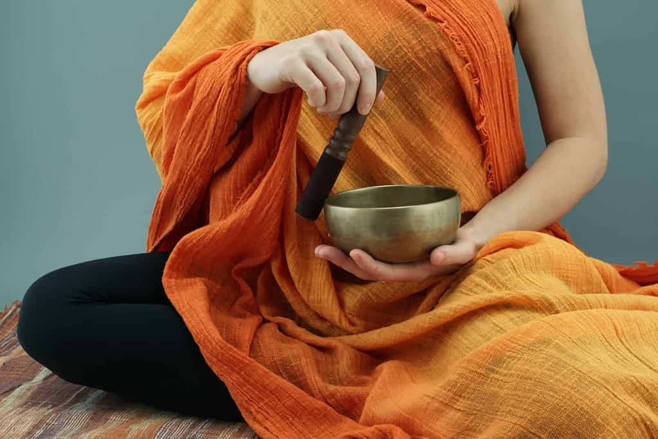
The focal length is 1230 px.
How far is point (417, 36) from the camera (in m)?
1.481
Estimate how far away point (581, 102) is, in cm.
159.0
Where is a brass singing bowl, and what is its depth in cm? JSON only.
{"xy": [394, 220], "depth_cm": 129.3}
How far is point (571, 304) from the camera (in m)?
1.306
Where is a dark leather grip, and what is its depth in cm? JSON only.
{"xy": [333, 158], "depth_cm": 131.1}
